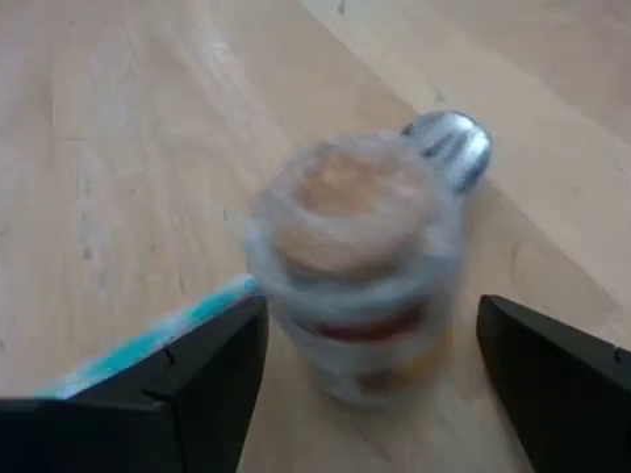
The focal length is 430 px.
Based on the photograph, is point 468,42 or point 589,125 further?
point 468,42

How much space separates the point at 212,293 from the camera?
13.4 cm

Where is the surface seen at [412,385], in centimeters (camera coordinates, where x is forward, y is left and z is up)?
(10.4, -2.4, -3.7)

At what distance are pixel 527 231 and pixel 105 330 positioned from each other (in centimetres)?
13.4

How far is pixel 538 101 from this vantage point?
16.1 cm

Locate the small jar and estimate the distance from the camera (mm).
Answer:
(355, 284), 81 mm

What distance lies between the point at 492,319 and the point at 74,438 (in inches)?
3.35

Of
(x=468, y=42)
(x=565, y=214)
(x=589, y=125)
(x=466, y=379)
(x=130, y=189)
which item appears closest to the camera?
(x=466, y=379)

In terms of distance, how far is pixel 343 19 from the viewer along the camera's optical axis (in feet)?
0.748

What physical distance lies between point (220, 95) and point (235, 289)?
0.367 feet

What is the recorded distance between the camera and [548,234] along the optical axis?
12.5 cm

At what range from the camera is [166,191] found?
0.553ft

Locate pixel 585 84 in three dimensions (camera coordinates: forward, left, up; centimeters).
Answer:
(16.2, -10.6, 6.0)

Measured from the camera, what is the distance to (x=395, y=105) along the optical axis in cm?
17.5

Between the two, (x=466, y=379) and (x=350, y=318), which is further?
(x=466, y=379)

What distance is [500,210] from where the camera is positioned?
133 millimetres

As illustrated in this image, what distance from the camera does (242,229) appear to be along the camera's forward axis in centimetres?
14.8
